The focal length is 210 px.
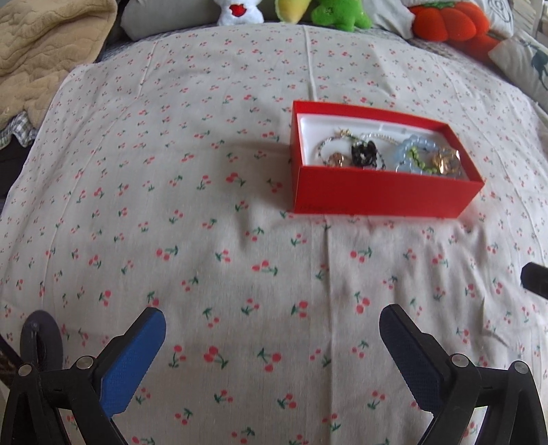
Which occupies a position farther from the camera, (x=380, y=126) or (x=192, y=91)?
(x=192, y=91)

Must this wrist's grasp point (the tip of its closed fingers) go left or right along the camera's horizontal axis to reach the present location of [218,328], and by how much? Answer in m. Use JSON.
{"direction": "left", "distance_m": 0.039}

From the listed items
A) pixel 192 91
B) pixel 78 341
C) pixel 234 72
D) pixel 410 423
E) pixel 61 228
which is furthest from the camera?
pixel 234 72

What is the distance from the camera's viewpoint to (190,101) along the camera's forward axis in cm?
31.0

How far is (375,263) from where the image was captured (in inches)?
7.60

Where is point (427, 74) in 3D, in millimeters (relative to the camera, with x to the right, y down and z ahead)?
(299, -306, 356)

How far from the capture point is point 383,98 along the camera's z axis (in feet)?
1.00

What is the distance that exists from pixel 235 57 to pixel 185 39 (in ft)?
0.45

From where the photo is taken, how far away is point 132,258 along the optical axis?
19.1 cm

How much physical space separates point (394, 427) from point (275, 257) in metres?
0.16

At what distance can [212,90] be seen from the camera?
322 mm

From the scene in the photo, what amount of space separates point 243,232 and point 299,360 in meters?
0.11

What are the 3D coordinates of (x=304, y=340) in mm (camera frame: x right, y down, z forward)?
(21, 75, 160)

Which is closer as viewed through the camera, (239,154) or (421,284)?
(421,284)

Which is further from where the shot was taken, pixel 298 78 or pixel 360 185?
pixel 298 78

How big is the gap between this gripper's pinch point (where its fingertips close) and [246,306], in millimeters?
52

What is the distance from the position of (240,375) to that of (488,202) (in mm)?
319

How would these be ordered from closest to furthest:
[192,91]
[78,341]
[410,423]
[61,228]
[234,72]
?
[410,423] < [78,341] < [61,228] < [192,91] < [234,72]

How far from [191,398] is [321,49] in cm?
51.6

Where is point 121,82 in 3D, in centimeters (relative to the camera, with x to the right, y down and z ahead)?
(-30.6, -29.7, 37.4)

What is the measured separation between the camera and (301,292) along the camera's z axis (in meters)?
0.18

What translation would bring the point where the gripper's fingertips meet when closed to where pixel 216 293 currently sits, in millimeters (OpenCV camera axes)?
(-42, 11, 47)

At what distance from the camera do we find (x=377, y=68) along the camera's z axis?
346 mm

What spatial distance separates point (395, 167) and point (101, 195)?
0.980ft

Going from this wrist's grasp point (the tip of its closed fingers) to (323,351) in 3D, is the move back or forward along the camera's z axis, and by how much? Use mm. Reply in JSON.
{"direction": "forward", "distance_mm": 24}

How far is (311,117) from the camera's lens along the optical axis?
0.23 metres

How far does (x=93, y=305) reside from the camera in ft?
0.56
